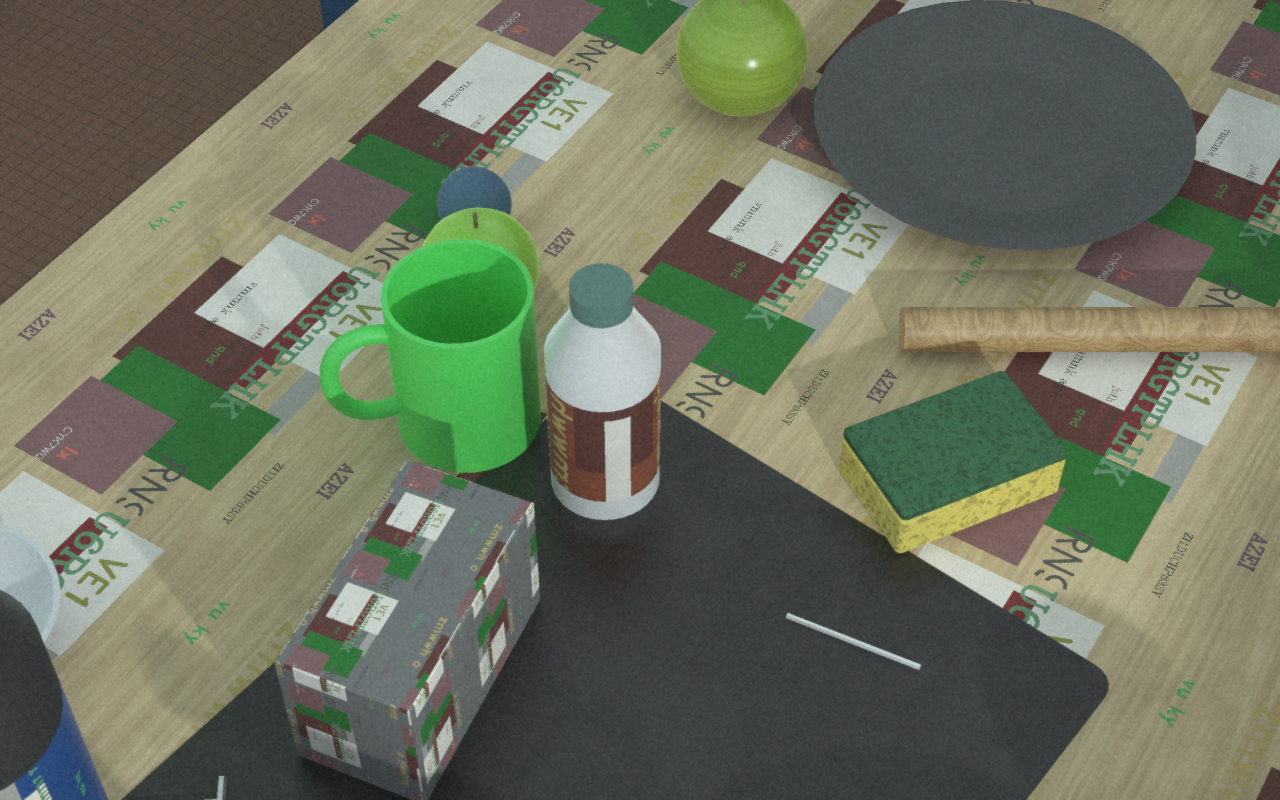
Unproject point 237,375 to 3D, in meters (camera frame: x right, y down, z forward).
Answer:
(-0.220, -0.013, 1.061)

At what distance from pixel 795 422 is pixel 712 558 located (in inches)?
4.01

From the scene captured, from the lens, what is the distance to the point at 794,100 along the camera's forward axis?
3.977ft

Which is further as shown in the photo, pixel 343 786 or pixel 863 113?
pixel 863 113

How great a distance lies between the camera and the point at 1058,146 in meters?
1.18

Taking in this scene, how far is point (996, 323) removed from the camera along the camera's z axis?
105.3cm

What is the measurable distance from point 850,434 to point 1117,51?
379 millimetres

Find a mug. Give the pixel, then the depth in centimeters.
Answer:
(452, 384), 96.2 centimeters

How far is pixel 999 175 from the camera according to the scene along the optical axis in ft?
3.81

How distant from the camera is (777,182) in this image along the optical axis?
116.3 centimetres

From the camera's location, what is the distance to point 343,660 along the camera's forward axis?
844 millimetres

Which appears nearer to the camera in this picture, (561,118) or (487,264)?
(487,264)

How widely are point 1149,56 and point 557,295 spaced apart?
409mm

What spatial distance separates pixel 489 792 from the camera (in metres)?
0.89

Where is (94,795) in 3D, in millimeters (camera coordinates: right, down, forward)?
(-221, 160, 787)

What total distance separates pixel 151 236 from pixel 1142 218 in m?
0.57

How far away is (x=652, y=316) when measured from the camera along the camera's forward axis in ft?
3.58

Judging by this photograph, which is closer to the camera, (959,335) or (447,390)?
(447,390)
